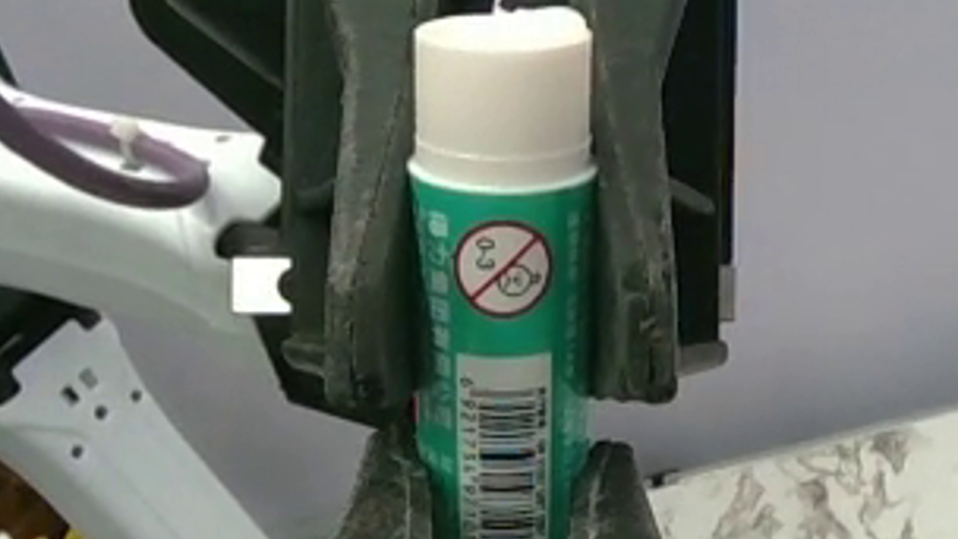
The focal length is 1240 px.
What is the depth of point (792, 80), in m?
0.71
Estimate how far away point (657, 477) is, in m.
0.86
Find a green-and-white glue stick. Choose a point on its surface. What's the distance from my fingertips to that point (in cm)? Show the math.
Where the fingertips would meet: pixel (531, 467), depth ≈ 14.9 cm
Green-and-white glue stick: pixel (502, 77), depth ≈ 11.3 cm
Forward = object depth − fingertip depth = 11.3 − 14.9 = -3.6 cm
Right of the fingertips ≈ -0.1 cm
Down from the fingertips ≈ -4.0 cm
Straight-line distance = √(forward² + right² + down²) = √((-3.6)² + (-0.1)² + (-4.0)²) = 5.4 cm
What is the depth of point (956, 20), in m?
0.68
